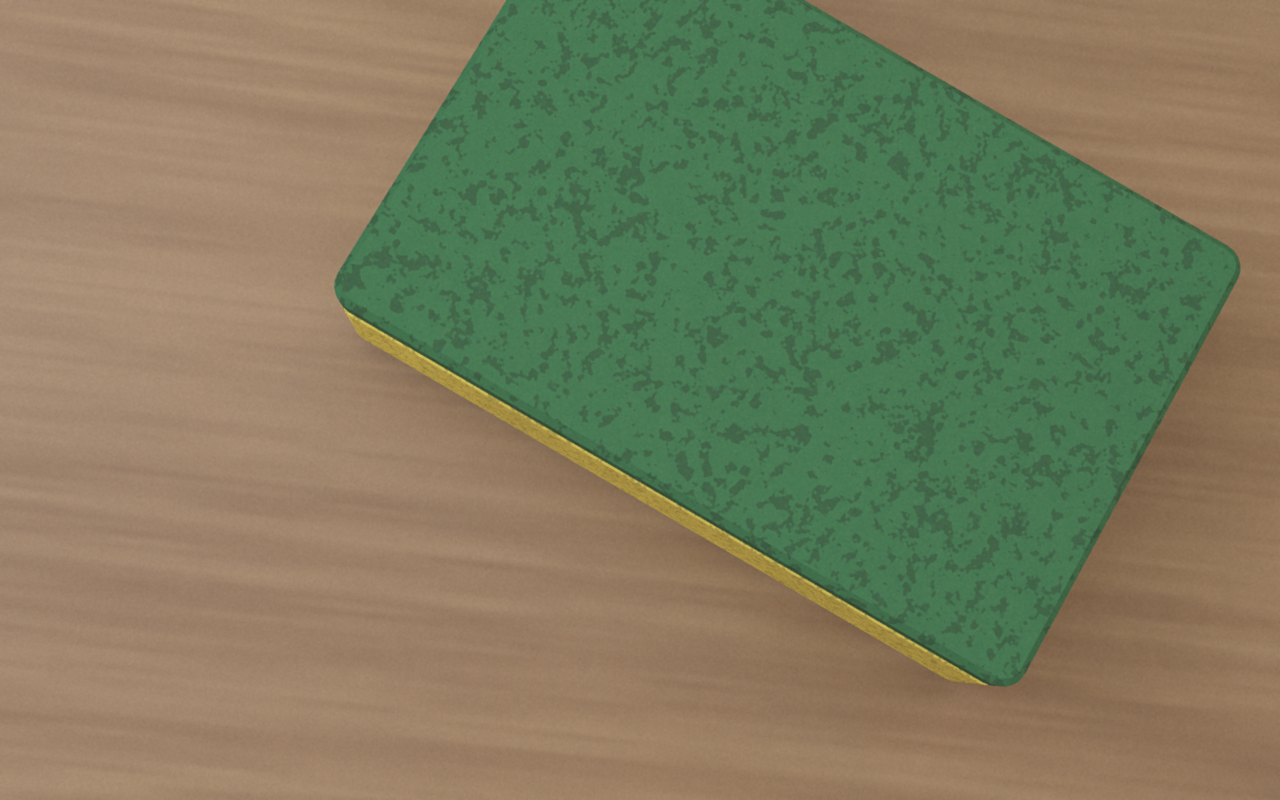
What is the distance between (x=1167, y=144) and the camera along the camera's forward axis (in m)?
0.271

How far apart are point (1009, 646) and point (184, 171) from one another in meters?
0.131

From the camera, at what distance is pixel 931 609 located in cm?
23.2

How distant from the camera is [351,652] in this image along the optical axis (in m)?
0.255

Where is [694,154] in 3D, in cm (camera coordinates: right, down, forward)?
(0.7, -3.1, 23.7)

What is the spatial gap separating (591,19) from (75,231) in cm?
8.0

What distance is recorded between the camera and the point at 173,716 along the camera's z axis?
253mm

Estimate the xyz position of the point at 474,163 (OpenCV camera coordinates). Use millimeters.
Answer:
(-21, -30, 235)

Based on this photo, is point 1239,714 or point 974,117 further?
point 1239,714

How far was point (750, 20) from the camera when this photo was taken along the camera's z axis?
0.787 feet

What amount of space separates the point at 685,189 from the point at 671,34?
0.020 metres

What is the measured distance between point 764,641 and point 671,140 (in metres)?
0.071

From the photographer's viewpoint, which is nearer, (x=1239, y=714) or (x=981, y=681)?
(x=981, y=681)

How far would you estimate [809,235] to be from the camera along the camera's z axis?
0.237 metres

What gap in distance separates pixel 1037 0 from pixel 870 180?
0.178ft

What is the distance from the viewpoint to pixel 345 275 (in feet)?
0.763

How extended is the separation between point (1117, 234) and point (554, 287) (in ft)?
0.239

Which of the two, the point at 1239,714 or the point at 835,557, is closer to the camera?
the point at 835,557

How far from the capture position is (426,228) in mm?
234

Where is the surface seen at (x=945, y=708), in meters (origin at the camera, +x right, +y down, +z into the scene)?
(0.043, 0.043, 0.259)

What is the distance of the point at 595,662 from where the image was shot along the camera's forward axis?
25.7 cm
